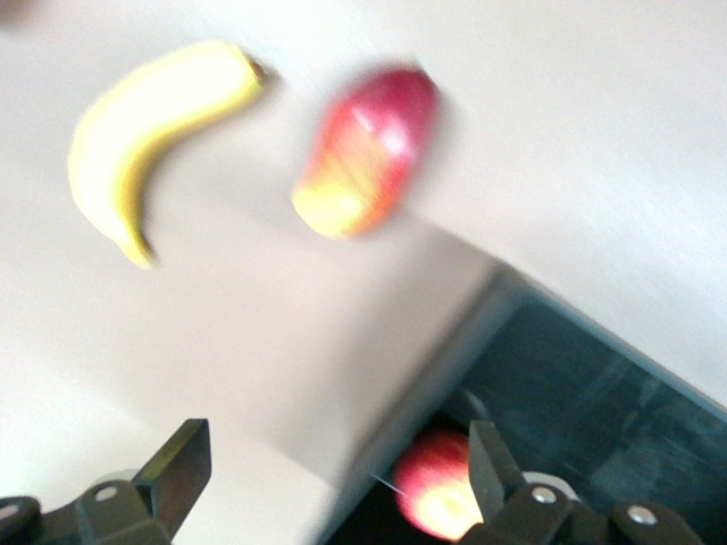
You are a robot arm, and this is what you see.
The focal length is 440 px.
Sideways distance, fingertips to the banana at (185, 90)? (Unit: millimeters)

Left 111 mm

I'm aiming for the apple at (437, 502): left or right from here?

Right

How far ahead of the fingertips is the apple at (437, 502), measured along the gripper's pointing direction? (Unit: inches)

Roughly 6 in

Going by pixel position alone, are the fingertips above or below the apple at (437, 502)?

Above

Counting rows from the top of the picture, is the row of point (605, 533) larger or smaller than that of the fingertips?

Larger

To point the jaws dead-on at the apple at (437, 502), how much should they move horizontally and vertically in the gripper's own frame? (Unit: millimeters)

Right 62 mm, then down 115 mm

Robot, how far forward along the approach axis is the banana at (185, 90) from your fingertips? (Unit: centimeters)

Roughly 14 cm

